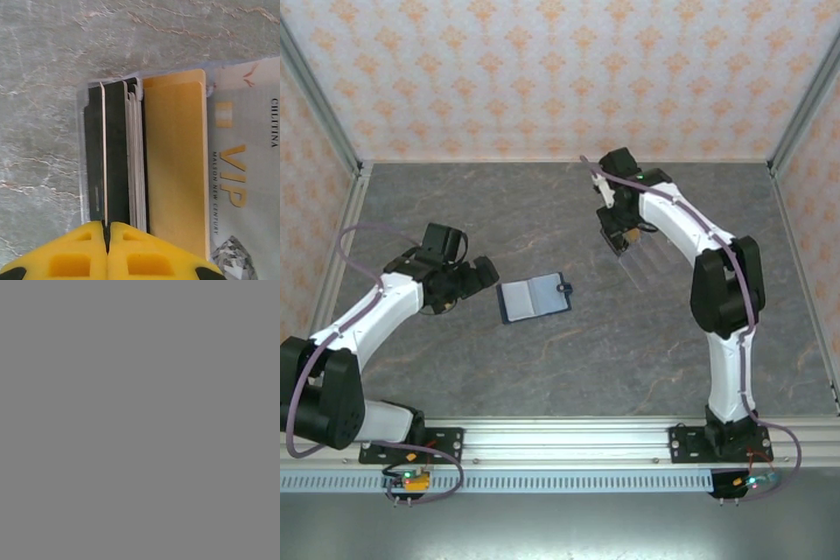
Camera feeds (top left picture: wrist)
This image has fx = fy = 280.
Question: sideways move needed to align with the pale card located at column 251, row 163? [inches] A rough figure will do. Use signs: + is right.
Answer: 2

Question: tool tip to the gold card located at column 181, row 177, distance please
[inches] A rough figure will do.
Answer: 2

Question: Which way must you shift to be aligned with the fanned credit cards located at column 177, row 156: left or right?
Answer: right

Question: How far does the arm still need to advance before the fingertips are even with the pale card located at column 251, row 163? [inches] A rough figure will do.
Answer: 1

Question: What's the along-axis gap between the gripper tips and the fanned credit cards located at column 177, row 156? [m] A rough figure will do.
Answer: 0.04

